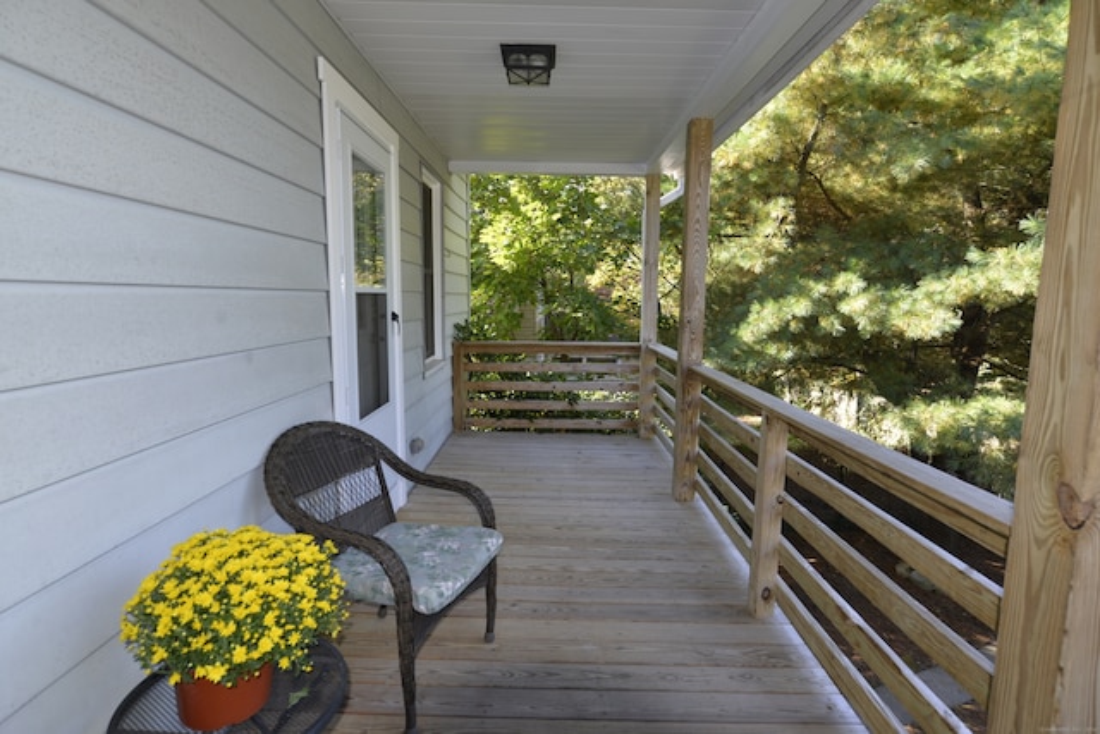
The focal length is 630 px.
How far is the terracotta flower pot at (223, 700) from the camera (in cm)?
109.7
